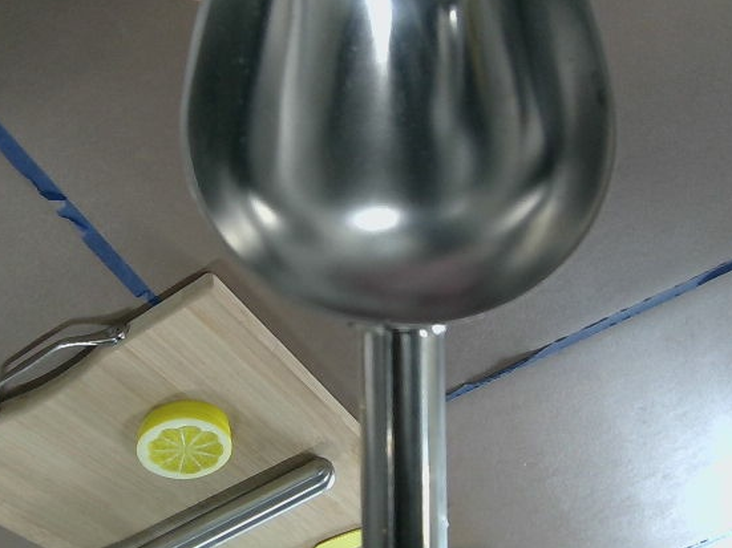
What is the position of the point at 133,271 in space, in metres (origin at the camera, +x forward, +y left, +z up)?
(0.350, 0.134, 0.002)

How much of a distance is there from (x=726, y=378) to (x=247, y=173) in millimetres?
532

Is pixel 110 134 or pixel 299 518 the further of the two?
pixel 299 518

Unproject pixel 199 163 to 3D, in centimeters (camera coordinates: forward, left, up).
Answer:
(11.7, 3.2, 2.1)

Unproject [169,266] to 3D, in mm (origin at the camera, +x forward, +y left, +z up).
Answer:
(352, 114, 5)

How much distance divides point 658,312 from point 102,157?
38.9 cm

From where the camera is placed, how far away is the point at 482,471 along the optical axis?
52.9 cm

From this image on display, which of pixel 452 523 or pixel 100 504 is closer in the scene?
pixel 100 504

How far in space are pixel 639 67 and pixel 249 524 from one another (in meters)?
0.387

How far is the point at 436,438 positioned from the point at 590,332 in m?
0.370

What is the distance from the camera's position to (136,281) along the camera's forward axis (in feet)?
1.161

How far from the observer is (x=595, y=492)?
1.915 ft

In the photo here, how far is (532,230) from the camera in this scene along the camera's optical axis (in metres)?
0.113

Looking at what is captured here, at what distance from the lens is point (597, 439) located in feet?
1.753

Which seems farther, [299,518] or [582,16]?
[299,518]

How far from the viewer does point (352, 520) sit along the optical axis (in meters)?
0.501

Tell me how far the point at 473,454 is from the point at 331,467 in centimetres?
13.5

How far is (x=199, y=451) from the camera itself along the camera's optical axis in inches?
15.67

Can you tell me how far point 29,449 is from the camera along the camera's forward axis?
388mm

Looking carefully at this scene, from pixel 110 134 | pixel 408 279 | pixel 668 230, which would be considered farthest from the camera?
pixel 668 230

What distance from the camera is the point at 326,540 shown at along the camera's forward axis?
0.508m

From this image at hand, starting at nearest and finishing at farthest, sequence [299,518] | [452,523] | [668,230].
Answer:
1. [668,230]
2. [299,518]
3. [452,523]

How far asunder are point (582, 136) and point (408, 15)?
1.71 inches
